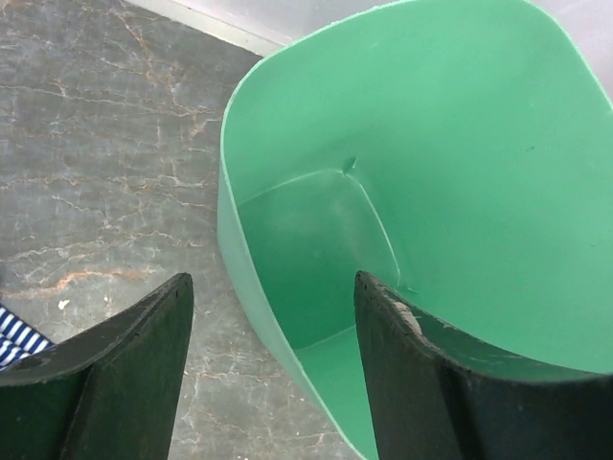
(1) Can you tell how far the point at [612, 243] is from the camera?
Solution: Roughly 247 mm from the viewpoint.
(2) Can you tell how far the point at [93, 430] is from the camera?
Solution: Roughly 65 mm from the viewpoint.
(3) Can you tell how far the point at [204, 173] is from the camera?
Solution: Roughly 426 mm from the viewpoint.
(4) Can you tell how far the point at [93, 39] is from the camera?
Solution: Roughly 416 mm from the viewpoint.
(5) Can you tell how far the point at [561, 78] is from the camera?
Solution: Roughly 242 mm from the viewpoint.
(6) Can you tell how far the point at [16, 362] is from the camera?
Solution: Roughly 77 mm from the viewpoint.
